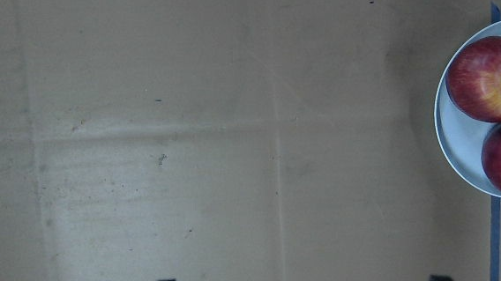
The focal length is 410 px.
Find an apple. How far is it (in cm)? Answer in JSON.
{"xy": [496, 74], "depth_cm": 35.4}
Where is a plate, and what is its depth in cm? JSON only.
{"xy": [460, 135], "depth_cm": 42.2}
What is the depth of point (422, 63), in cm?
42.1
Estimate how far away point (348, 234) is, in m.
0.440
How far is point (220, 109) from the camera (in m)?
0.422
